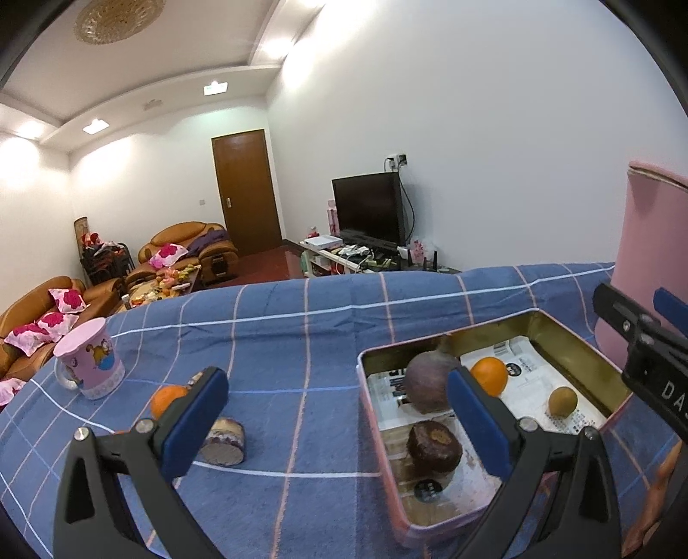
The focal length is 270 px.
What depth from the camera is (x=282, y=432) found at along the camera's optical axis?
19.3cm

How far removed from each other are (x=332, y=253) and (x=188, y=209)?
296.0cm

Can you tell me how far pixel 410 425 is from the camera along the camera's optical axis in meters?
0.183

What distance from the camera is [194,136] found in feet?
10.457

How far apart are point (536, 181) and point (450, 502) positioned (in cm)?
114.2

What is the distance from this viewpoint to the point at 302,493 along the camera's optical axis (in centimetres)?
13.9

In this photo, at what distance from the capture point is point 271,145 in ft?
12.442

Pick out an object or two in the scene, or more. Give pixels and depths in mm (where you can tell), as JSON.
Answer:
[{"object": "pink mug", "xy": [90, 366]}, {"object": "round purple fruit", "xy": [425, 382], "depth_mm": 175}, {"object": "dark brown fruit", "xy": [434, 445], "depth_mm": 136}, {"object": "kiwi", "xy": [562, 401]}, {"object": "pink tin", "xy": [447, 340], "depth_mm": 219}]

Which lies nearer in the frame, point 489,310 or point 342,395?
point 342,395

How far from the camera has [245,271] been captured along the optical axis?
3427mm

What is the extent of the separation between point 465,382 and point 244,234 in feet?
14.415

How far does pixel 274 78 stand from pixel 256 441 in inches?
172.89

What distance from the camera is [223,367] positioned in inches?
10.73

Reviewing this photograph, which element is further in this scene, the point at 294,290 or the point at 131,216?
the point at 131,216

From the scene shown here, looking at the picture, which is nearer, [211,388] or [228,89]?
[211,388]

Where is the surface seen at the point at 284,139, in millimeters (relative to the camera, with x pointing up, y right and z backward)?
(2143, -710, -3147)

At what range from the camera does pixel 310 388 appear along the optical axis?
0.240m

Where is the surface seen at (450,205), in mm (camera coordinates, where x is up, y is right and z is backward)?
(471, 605, -1249)
